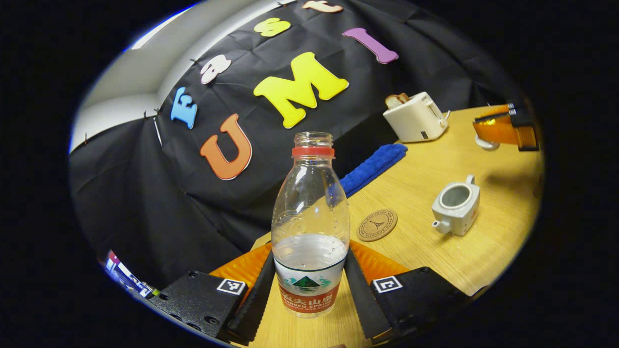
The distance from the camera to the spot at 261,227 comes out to 72 cm.
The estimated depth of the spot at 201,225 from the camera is 63 cm.
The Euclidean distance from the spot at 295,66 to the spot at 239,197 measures 72 cm.
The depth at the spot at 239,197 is 67 cm.
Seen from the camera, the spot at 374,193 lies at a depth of 41 cm.
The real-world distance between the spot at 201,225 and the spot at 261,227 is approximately 32 cm.
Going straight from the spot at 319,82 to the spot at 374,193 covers 53 cm.
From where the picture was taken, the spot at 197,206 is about 67 cm away.
